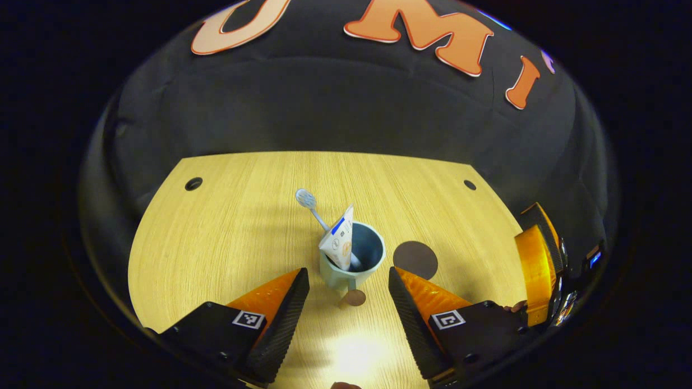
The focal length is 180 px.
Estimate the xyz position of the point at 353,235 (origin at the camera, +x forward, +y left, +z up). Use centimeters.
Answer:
(26.4, -1.0, -7.1)

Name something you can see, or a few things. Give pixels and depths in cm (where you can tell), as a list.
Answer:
- cup [353, 254]
- wooden desktop [226, 236]: 31.3 cm

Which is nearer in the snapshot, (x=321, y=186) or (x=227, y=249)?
(x=227, y=249)

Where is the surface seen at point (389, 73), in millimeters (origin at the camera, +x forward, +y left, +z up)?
(334, -102, 336)

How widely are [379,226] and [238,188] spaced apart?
14.70 inches

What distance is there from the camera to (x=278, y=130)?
1.459ft

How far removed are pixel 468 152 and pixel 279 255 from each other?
75.0cm

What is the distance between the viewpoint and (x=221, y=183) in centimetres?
42.0

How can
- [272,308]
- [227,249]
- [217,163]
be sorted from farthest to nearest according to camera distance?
1. [217,163]
2. [227,249]
3. [272,308]

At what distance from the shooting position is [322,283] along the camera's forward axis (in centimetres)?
27.8

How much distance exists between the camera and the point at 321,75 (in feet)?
1.079

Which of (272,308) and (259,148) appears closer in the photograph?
(272,308)

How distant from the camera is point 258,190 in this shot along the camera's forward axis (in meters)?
0.422

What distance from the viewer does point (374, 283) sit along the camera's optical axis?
288mm

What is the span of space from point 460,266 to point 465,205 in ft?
0.835

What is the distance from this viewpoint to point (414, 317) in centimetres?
7.0

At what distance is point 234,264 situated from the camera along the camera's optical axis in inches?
10.73

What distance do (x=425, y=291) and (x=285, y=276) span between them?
0.345 feet
